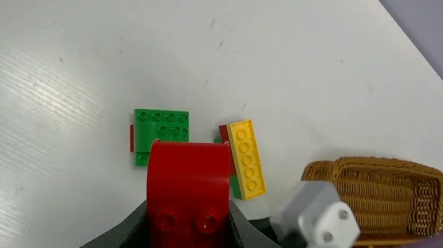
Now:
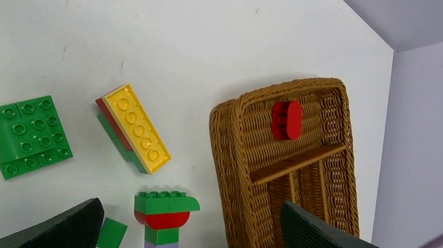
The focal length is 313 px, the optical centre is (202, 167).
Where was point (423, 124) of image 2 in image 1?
out of view
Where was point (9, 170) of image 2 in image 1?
[141, 159]
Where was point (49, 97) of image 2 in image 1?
[187, 113]
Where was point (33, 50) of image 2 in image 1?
[185, 76]
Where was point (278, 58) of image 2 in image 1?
[380, 136]
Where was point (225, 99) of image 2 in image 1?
[322, 159]
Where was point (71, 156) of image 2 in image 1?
hidden
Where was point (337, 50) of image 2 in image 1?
[442, 145]
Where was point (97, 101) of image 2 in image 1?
[220, 126]
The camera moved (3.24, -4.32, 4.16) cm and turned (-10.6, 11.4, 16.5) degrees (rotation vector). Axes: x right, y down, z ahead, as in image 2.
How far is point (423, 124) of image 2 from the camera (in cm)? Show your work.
Match in image 1: out of view, so can't triangulate
Estimated depth ≈ 77.7 cm
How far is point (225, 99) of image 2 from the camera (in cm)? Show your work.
Match in image 1: (322, 159)
Lens distortion: small
Corrected for the turn = (322, 159) rotated by (10.6, -11.4, -16.5) degrees = (243, 78)
Parallax in y = 78 − 99 = -21 px
Pixels from centre = 78 − 167 = -89 px
Depth = (focal length × move down − pixels from centre × move ahead) ÷ parallax = (313 × (-4.32) − (-89) × 4.16) ÷ (-21) = (-1352.16 − (-370.24)) ÷ (-21) = -981.92 ÷ (-21) = 46.8 cm
